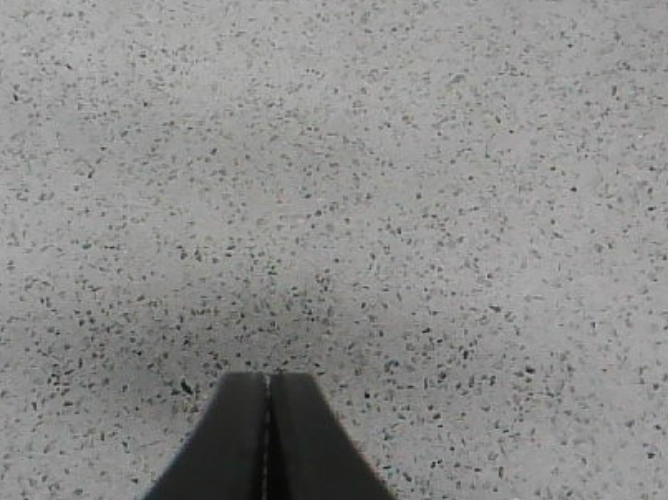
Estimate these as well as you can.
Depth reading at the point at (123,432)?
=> roughly 27.4 centimeters
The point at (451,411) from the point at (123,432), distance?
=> roughly 11.2 centimeters
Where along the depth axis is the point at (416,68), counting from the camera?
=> roughly 34.1 centimeters
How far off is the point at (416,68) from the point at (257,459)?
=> roughly 27.0 centimeters
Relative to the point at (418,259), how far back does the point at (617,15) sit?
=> roughly 5.2 centimeters
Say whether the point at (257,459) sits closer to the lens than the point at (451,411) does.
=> yep
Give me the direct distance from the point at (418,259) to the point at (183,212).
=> roughly 9.0 centimeters
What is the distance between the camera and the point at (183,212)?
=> roughly 30.8 centimeters
